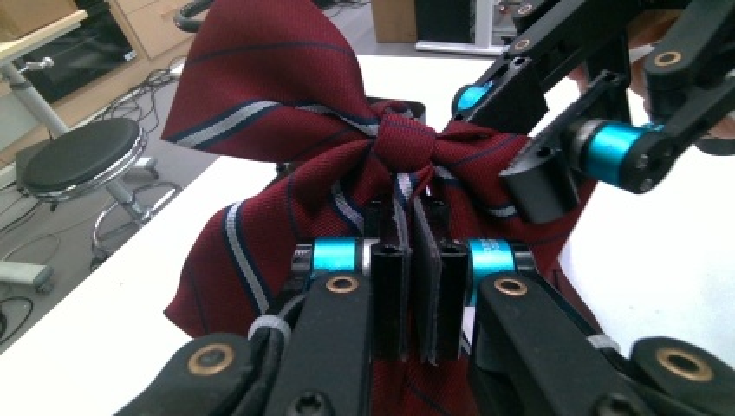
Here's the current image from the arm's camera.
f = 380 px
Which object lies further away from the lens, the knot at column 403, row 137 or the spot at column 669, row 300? spot at column 669, row 300
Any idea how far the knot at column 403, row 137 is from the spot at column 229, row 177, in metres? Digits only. 0.382
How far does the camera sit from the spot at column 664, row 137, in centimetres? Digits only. 10.4
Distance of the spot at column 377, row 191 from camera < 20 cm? yes
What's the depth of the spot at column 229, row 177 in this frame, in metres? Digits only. 0.430
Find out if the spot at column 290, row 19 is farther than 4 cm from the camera yes
